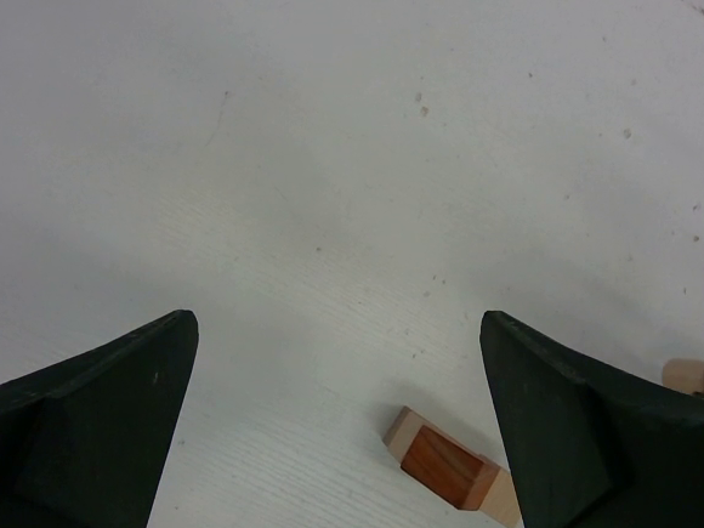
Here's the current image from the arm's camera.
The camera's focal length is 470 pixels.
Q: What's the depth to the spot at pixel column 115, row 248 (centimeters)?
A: It's roughly 30.7 cm from the lens.
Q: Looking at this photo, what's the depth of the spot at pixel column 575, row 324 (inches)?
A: Roughly 14.7 in.
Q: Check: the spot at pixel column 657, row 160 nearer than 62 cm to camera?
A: Yes.
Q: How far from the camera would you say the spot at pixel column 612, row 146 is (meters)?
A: Depth: 0.391 m.
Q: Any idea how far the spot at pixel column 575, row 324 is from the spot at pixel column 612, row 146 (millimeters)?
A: ~154 mm
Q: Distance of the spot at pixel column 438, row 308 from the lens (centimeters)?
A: 34.9 cm, roughly.
